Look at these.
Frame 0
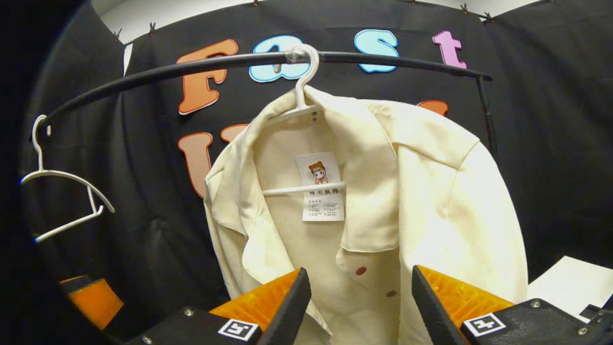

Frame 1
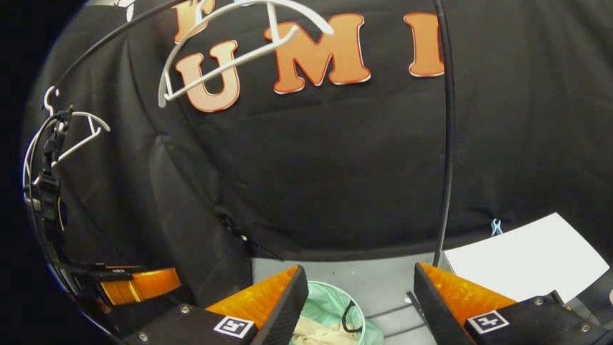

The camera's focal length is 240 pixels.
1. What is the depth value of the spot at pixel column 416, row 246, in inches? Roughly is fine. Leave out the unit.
47
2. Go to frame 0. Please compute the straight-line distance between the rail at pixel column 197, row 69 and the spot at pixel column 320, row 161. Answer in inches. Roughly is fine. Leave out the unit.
8
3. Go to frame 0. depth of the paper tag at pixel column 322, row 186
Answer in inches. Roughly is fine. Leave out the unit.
11
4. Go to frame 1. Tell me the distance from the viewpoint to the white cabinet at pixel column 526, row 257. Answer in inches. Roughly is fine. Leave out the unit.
16
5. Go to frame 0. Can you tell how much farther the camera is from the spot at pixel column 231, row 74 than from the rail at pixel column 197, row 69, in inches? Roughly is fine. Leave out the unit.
22
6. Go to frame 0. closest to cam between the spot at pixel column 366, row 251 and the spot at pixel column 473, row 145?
spot at pixel column 473, row 145
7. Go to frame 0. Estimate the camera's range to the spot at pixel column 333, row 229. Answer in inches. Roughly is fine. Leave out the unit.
11
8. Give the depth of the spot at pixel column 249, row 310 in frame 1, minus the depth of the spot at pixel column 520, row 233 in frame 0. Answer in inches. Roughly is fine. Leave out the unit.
-2
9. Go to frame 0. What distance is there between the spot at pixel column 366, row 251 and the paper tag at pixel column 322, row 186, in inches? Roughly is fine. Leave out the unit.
4
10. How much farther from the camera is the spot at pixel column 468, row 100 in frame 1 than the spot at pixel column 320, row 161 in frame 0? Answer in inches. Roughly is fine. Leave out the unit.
18
